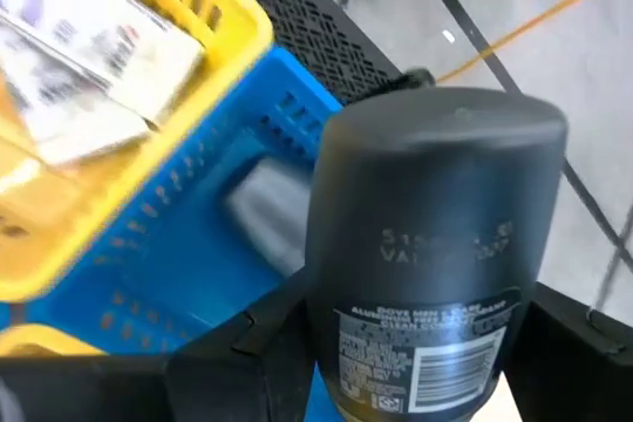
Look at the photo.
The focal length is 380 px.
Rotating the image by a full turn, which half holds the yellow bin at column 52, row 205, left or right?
left
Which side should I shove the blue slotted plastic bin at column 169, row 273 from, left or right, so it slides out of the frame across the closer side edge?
right
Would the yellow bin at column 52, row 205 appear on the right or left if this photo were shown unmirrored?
left
